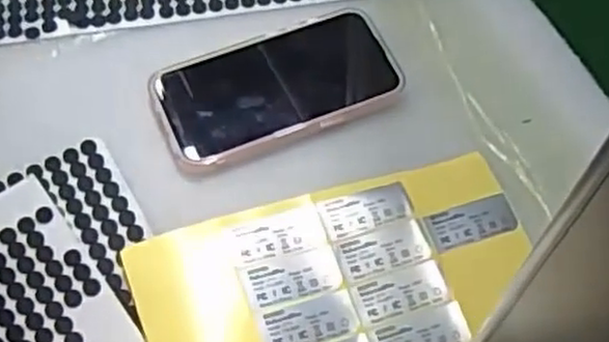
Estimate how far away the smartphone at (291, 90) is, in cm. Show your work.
Edges: (162, 131), (390, 55)
Real size across the line of sight ~ 15.0 cm
Apparent size = sqrt((390 - 162)**2 + (131 - 55)**2) = 240 px
Focal length ~ 740 px
Depth = focal length * real size / apparent size = 740 * 15.0 / 240 = 46.2 cm
